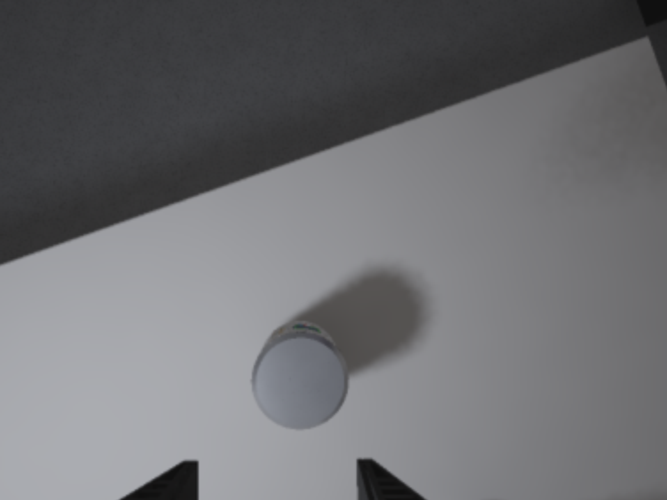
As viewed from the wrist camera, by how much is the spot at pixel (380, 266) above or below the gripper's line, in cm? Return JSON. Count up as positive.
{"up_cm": 7.9}

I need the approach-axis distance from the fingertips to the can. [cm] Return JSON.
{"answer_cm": 18.0}

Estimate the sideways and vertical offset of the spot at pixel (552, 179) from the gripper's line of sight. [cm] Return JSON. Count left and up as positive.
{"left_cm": -26.0, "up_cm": 16.8}

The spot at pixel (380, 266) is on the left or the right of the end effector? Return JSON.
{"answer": "right"}

